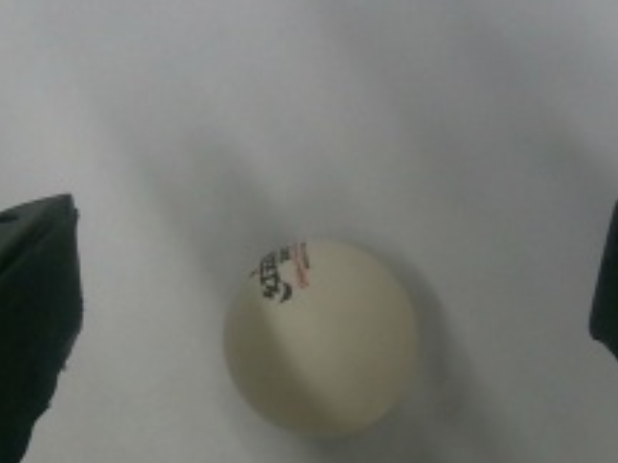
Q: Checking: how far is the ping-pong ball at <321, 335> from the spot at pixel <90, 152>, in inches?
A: Best guess: 3.2 inches.
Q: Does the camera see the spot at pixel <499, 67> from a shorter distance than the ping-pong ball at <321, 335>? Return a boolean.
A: false
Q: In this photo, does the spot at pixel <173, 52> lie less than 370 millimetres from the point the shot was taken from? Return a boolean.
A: true
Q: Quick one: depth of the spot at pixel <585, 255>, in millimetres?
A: It's 156 millimetres away.
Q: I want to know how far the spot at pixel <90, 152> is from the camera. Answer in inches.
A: Its depth is about 6.1 inches.
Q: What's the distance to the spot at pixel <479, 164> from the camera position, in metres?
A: Approximately 0.156 metres.
